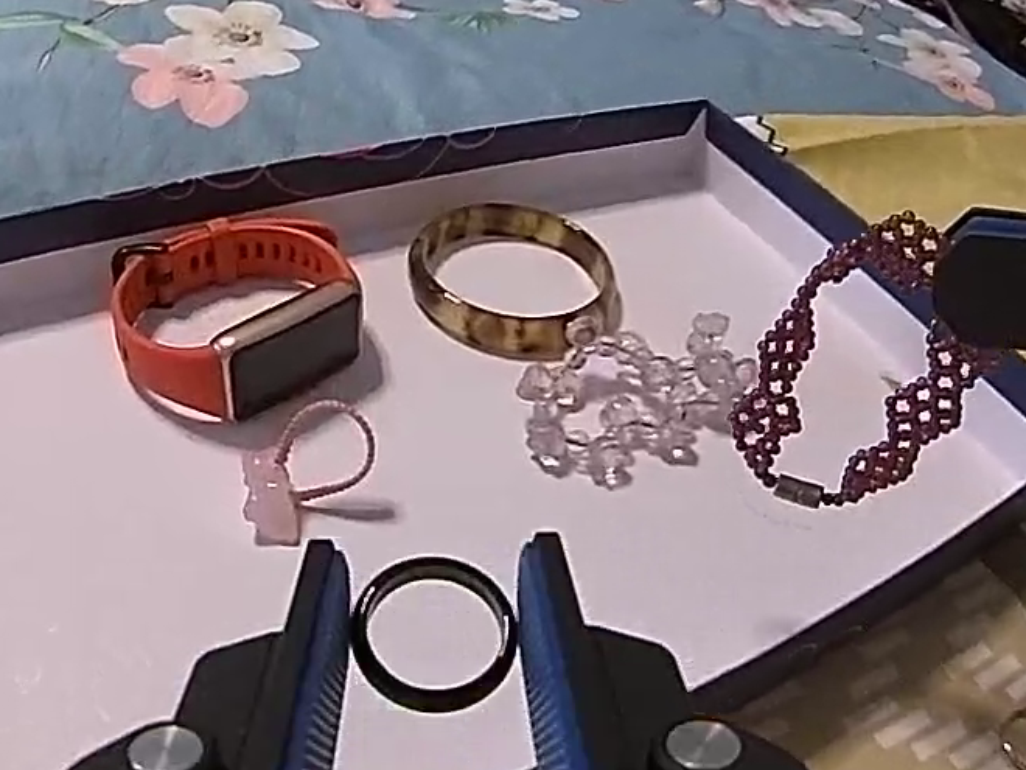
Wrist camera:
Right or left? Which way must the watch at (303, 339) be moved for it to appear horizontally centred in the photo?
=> right
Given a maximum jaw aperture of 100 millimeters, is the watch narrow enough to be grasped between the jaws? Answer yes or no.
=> Yes
